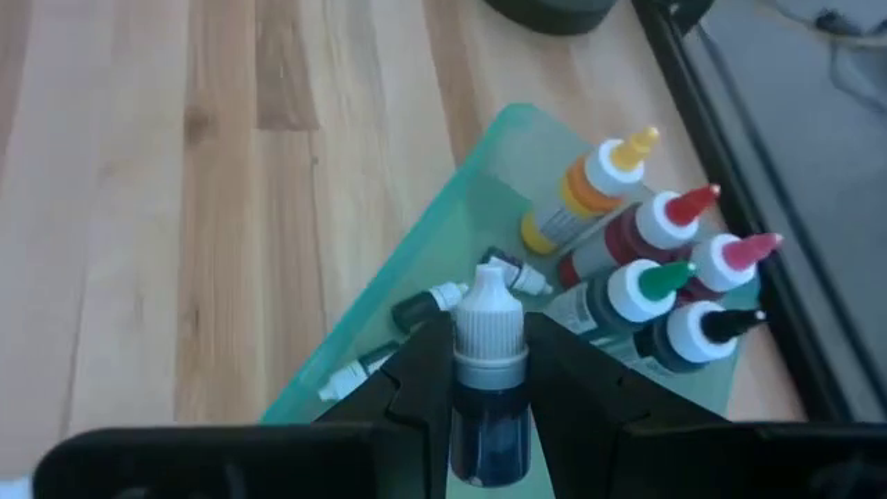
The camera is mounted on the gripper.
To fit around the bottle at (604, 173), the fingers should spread 33 millimetres.
